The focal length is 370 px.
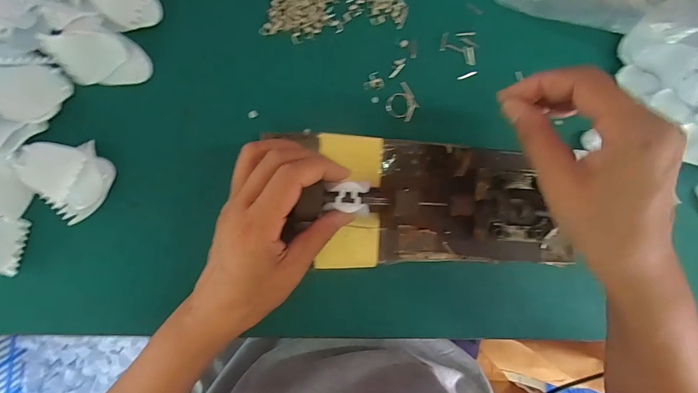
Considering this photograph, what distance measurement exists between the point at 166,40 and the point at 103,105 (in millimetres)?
69

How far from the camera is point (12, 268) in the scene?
10.49 inches

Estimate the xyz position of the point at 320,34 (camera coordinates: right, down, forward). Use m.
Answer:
(-0.024, -0.134, 0.301)

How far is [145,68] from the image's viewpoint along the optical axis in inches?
10.98

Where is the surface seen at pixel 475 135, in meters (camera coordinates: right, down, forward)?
(0.111, -0.054, 0.321)

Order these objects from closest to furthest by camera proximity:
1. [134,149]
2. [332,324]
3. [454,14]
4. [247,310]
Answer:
[247,310] < [134,149] < [454,14] < [332,324]

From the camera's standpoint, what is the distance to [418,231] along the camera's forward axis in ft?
1.01

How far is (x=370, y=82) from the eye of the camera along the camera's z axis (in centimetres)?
30.8

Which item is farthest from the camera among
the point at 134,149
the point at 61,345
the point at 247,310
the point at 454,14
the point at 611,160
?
the point at 61,345

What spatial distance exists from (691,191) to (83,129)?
53.5 cm

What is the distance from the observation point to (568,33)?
0.32 meters

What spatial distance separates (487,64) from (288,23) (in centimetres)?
17.4

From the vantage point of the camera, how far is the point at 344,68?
306 millimetres

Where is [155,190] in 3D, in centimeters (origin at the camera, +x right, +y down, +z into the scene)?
(-15.4, -0.4, 29.1)

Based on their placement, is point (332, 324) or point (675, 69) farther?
point (332, 324)

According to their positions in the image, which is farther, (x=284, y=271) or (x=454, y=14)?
(x=454, y=14)

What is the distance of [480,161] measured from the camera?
316 mm

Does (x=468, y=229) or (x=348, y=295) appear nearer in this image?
(x=468, y=229)

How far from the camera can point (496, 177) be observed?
294 mm

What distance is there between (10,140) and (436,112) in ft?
1.04

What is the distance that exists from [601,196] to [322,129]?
0.20 meters

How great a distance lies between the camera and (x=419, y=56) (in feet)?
1.03

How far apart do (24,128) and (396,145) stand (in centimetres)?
27.1
